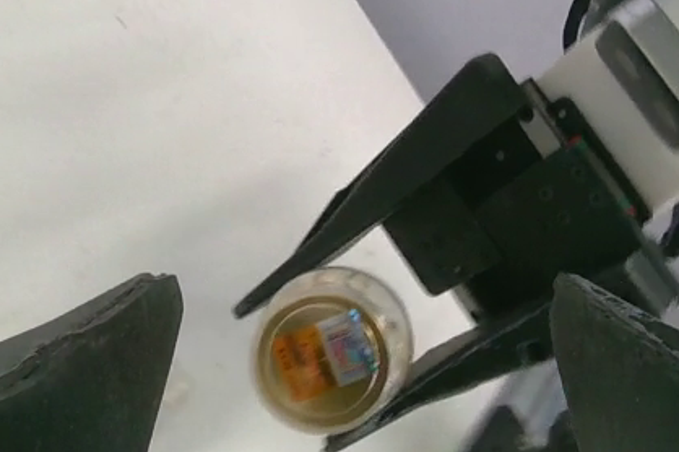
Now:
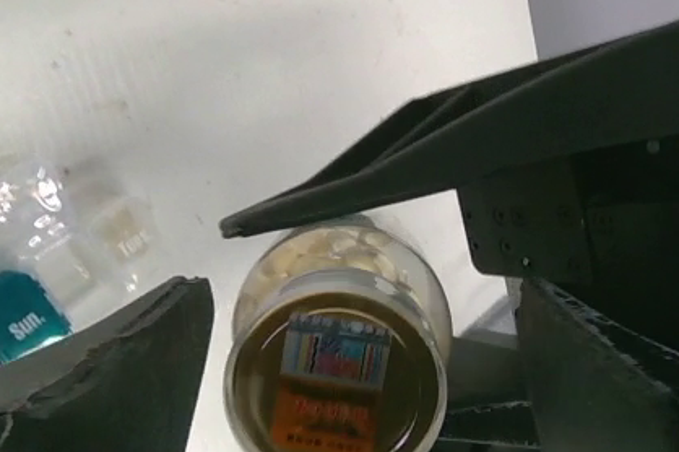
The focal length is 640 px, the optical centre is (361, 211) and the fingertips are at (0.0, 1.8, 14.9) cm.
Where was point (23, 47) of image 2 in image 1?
[56, 270]
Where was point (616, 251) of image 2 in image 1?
[502, 229]
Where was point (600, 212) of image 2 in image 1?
[481, 209]
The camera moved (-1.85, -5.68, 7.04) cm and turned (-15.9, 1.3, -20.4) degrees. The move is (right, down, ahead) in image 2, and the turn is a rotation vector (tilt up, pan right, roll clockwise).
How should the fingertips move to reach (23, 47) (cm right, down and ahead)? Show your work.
Match in image 1: (56, 270)
Lens distortion: small
With the camera's turn undone = (56, 270) rotated by (15.9, -1.3, 20.4) degrees = (57, -25)
Shift in y = -25 - 47 = -72 px
Pixels from centre = -25 - 211 = -236 px
Depth = (focal length · move down - pixels from centre · move ahead) / shift = (640 · (-5.68) - (-236) · 7.04) / (-72) = (-3635.2 - (-1661.44)) / (-72) = -1973.76 / (-72) = 27.4 cm
Right of the camera ≈ -14.6 cm
Down from the camera ≈ -7.1 cm
Offset = (right, down, depth) - fingertips = (-14.6, -7.1, 27.4) - (0.0, 1.8, 14.9) = (-14.6, -8.9, 12.5) cm
If I closed now, would that point be between the fingertips? no
